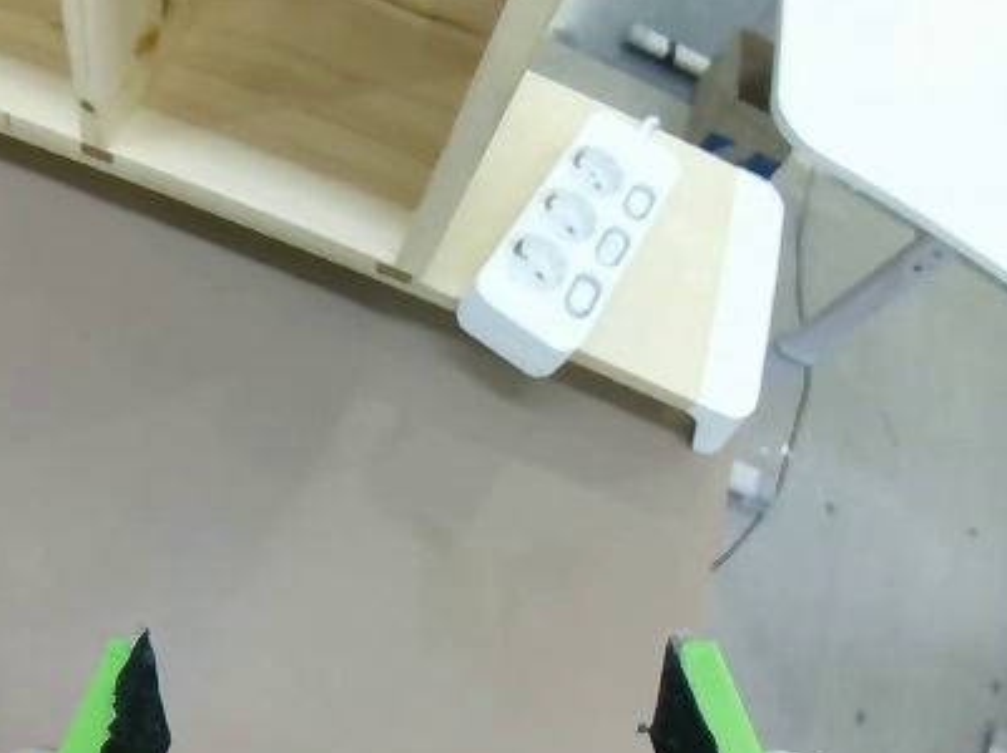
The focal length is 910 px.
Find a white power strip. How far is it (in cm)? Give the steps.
Pixel: (536, 299)
Edges: (527, 204), (625, 270)
Apparent size = √((625 − 527)² + (270 − 204)²) = 118 px
Real size ≈ 6.9 cm
Distance = focal length × real size / apparent size = 910 × 6.9 / 118 = 53.2 cm
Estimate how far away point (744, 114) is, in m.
1.722
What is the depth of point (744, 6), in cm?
209.6
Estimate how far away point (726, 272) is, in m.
0.577
